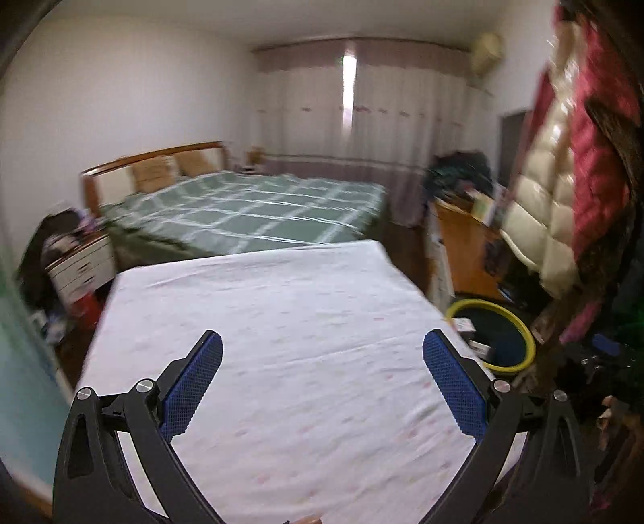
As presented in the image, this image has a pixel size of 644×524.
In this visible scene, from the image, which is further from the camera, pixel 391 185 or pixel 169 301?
pixel 391 185

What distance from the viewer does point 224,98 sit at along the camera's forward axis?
8.643 ft

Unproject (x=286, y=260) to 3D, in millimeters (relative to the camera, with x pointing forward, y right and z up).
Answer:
(545, -72, 12)

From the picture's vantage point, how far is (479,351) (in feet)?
1.468

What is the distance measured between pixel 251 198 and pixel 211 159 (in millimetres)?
1477

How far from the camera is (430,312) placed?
0.416 m

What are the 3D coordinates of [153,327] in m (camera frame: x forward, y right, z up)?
(0.350, -0.287, -0.105)

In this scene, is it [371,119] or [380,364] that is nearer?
[380,364]

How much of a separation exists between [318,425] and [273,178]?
8.241ft

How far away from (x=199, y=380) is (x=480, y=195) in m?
2.226

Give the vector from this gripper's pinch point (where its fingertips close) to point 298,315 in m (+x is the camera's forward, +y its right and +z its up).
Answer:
(0.278, -0.034, -0.047)

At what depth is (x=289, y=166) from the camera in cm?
333.5

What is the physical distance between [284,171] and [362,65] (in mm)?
1903

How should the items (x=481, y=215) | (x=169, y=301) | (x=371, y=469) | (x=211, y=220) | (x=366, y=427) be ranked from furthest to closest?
(x=481, y=215) > (x=211, y=220) > (x=169, y=301) > (x=366, y=427) > (x=371, y=469)

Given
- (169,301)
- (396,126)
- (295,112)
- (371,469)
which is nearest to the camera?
(371,469)

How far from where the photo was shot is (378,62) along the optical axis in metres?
2.311

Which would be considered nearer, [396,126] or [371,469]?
[371,469]

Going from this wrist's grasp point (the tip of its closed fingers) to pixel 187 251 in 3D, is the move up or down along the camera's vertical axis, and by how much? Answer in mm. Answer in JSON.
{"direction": "up", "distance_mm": 108}

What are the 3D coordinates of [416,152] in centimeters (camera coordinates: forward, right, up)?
(270.9, 121.8, 141.6)

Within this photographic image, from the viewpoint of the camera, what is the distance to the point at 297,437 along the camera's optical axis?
0.735 ft

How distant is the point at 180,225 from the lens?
130.3 cm

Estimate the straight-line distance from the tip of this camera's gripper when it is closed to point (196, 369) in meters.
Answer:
0.067

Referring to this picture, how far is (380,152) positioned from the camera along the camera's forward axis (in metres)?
2.871

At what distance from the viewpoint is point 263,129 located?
3.229 metres

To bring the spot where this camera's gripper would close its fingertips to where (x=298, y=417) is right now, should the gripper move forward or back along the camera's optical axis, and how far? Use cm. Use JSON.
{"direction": "forward", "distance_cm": 11.6}

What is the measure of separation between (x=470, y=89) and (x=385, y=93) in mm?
1136

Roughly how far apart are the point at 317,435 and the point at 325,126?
342.1cm
